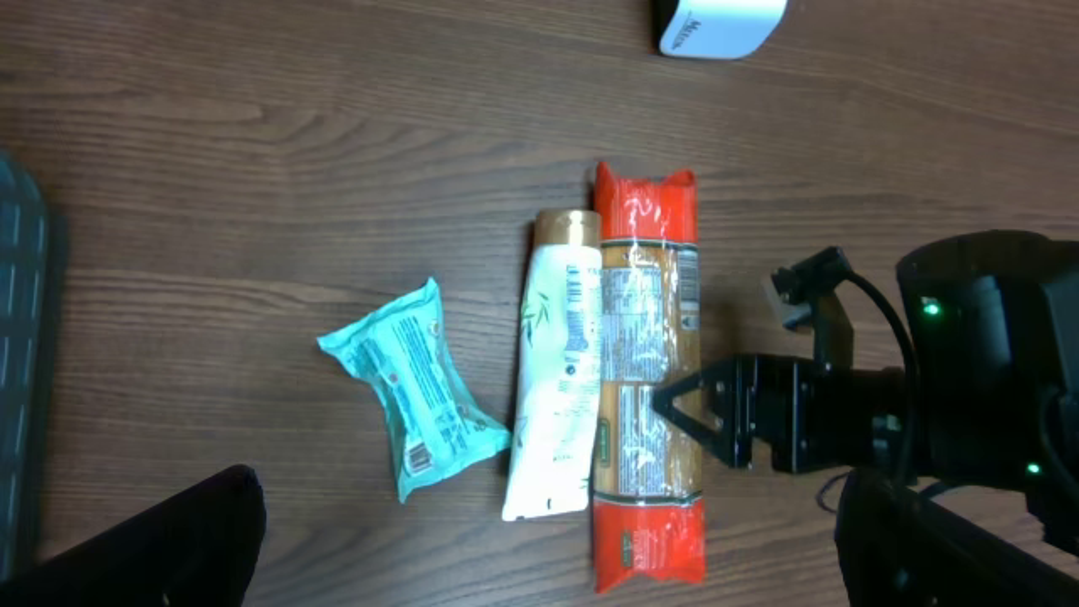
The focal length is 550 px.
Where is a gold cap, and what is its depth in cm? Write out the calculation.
Pixel: (567, 226)
Edge pixels: (535, 227), (599, 228)
Size in the image = sqrt((599 - 535)^2 + (228 - 227)^2) = 64 px
Real size ≈ 4.5 cm
Distance = focal length * real size / size in the image = 550 * 4.5 / 64 = 38.7 cm
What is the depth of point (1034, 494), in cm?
22.9
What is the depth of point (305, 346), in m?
0.370
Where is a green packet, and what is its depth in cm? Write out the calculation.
Pixel: (391, 351)
Edge pixels: (376, 310), (459, 470)
Size in the image = sqrt((459 - 376)^2 + (470 - 310)^2) = 180 px
Real size ≈ 11.9 cm
Distance = focal length * real size / size in the image = 550 * 11.9 / 180 = 36.4 cm
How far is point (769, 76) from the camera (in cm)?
47.2
